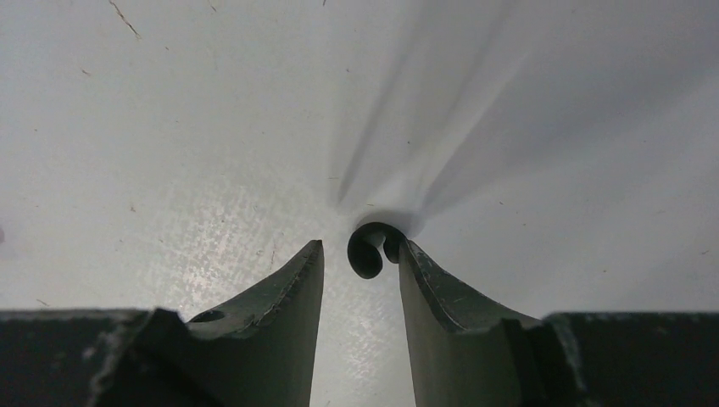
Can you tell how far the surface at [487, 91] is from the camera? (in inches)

4.8

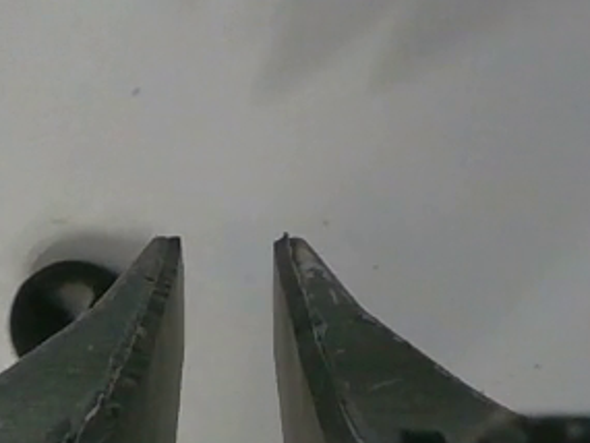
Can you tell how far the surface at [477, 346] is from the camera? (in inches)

8.1

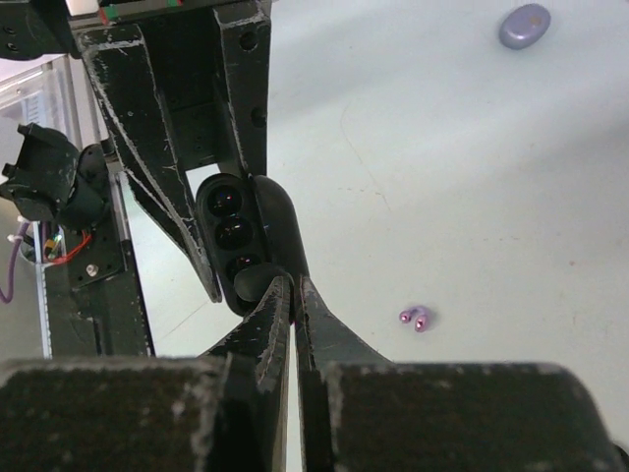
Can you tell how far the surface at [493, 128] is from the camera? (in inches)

20.3

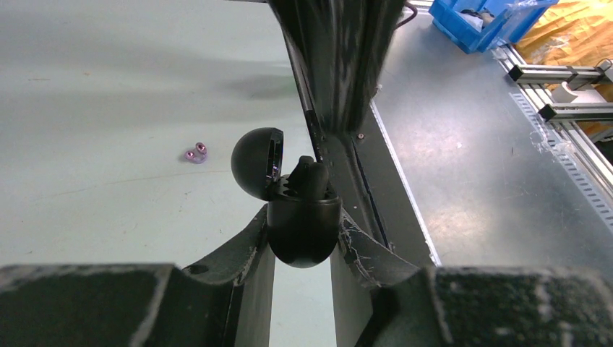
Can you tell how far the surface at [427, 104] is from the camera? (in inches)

23.2

